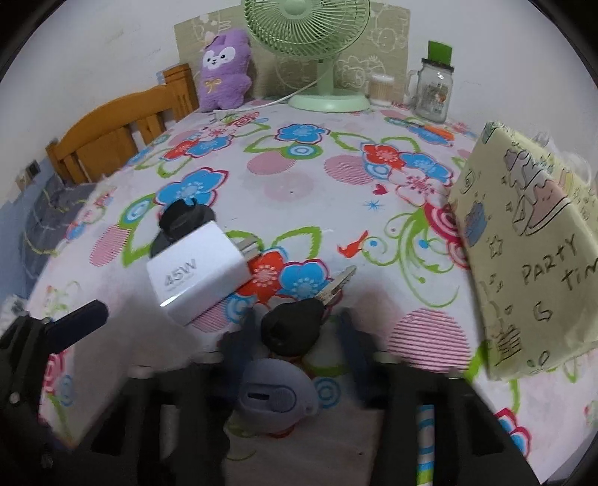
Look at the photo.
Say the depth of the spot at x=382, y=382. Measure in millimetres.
69 millimetres
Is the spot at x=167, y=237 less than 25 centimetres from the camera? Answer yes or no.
yes
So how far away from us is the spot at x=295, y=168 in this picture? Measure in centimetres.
23.1 centimetres
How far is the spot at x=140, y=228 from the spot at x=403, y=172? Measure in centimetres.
28.2 centimetres
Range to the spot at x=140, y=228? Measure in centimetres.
19.1 centimetres
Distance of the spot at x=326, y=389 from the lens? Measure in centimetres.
10.3 centimetres
